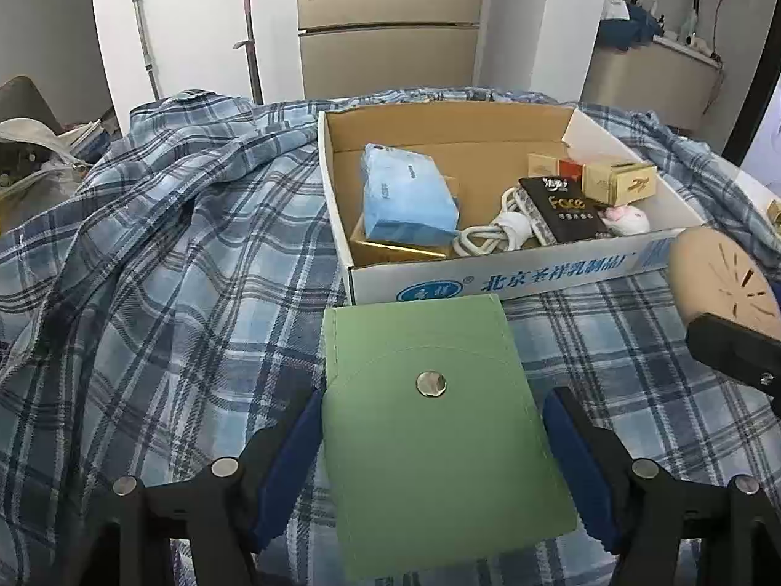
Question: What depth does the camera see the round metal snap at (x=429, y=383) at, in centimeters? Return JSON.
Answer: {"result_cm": 12.2}

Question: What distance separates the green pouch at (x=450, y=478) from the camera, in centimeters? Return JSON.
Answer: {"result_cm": 10.2}

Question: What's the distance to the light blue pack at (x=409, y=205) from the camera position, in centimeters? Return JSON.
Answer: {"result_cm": 17.0}

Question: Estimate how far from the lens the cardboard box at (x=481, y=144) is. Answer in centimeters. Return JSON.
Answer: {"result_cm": 32.1}

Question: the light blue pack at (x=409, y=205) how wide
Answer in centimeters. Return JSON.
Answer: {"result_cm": 4.4}

